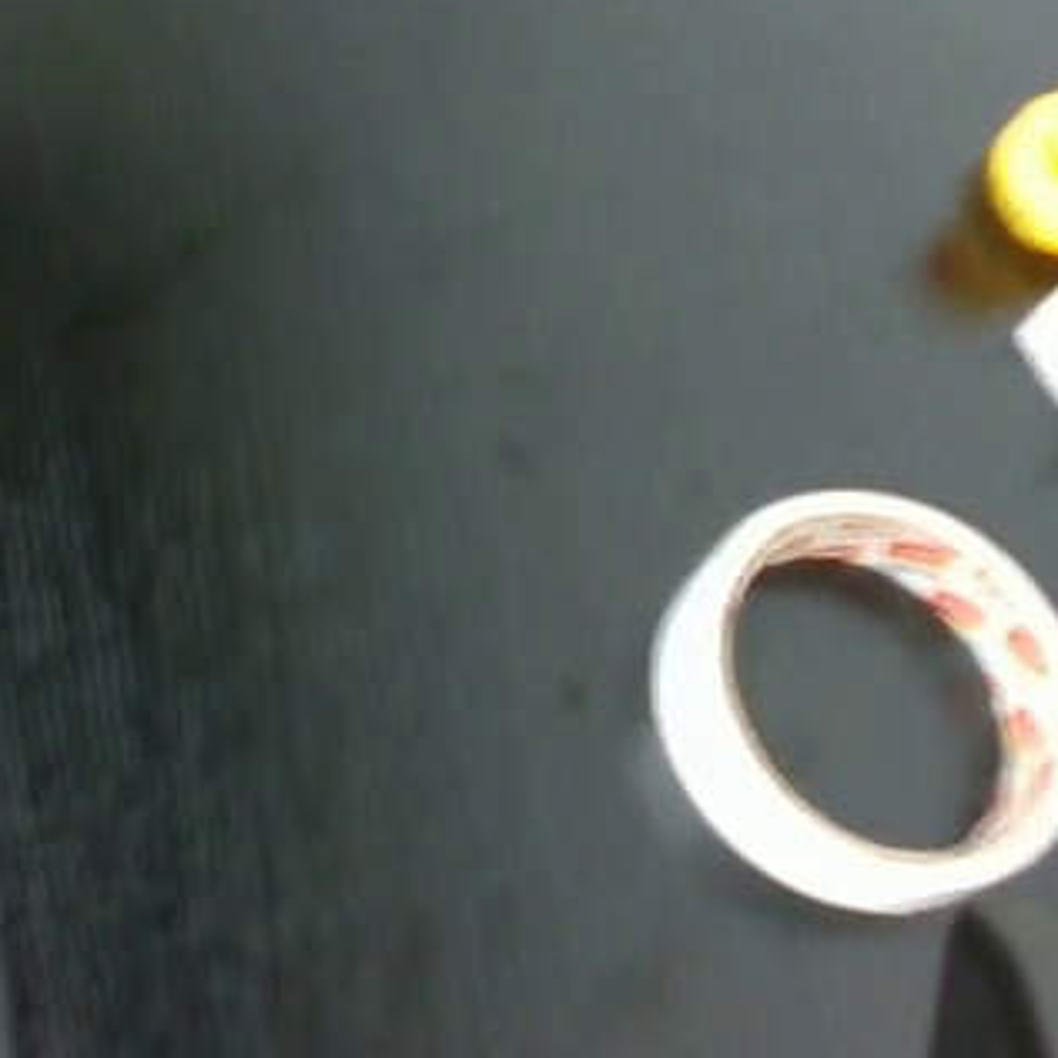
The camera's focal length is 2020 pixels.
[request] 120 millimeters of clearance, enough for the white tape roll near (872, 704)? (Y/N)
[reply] Y
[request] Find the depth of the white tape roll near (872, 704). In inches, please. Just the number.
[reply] 18.1
